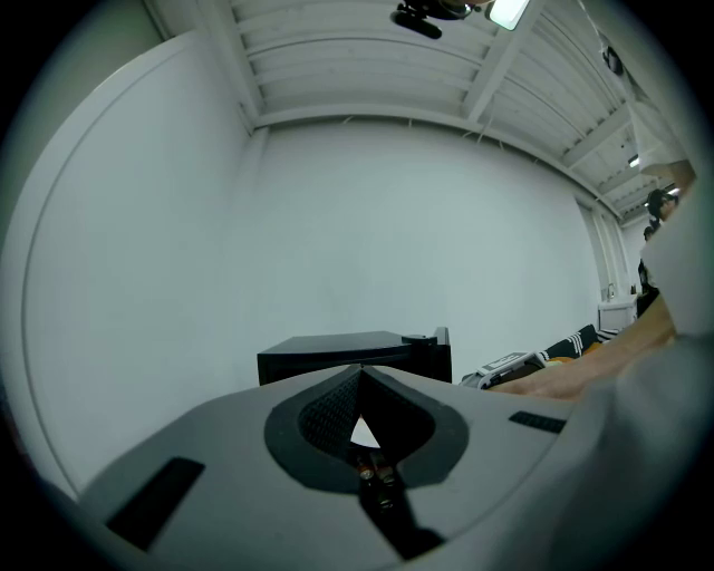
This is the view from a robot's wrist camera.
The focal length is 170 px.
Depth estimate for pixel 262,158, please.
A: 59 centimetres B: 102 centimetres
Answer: B: 102 centimetres
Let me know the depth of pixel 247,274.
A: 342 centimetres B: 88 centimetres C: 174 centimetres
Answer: B: 88 centimetres
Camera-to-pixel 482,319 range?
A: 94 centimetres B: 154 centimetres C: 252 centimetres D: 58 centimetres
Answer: A: 94 centimetres
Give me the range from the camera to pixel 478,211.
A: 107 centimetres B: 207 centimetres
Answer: A: 107 centimetres
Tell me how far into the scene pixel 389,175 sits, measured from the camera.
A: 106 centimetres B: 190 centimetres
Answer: A: 106 centimetres
